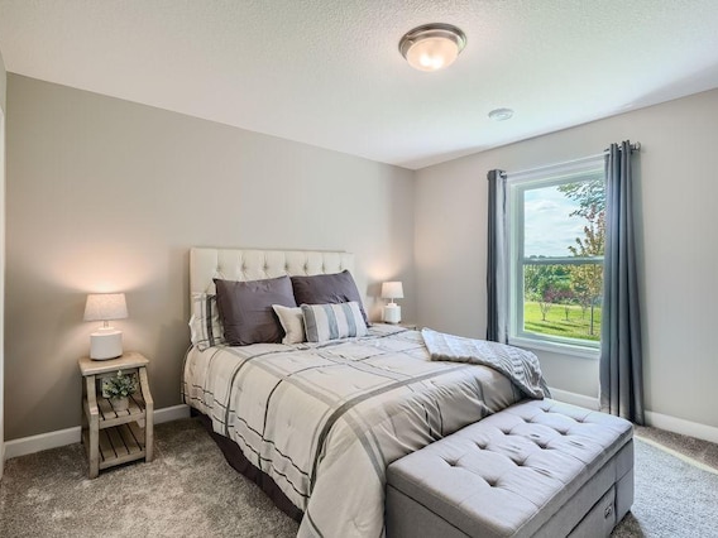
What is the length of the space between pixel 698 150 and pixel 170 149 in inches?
151

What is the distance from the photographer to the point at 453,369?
2.06 meters

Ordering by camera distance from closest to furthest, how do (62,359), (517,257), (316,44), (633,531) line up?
(633,531) < (316,44) < (62,359) < (517,257)

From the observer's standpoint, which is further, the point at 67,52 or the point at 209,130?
the point at 209,130

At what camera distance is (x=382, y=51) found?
2.15 meters

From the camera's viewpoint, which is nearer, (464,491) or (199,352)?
(464,491)

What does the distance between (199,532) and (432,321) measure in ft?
10.5

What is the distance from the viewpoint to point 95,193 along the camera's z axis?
2697 mm

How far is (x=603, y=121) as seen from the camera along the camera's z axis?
3.08m

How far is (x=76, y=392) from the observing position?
8.62 feet

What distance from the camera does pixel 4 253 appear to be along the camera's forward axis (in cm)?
228

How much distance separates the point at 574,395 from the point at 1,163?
4.32m

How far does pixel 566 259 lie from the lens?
345 centimetres

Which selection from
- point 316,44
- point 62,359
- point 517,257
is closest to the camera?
point 316,44

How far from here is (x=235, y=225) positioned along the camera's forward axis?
10.9 feet

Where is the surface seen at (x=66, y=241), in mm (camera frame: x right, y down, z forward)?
(-1942, -181, 2594)

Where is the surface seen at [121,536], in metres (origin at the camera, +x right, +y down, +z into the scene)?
(-1.05, 1.18, 1.72)

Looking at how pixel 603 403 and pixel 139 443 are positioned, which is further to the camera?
pixel 603 403

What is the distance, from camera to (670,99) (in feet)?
8.90

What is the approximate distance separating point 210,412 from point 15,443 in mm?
1205

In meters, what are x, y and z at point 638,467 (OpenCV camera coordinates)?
(1.68, 1.19, 2.25)

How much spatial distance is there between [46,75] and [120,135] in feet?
1.63

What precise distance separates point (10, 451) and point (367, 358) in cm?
226
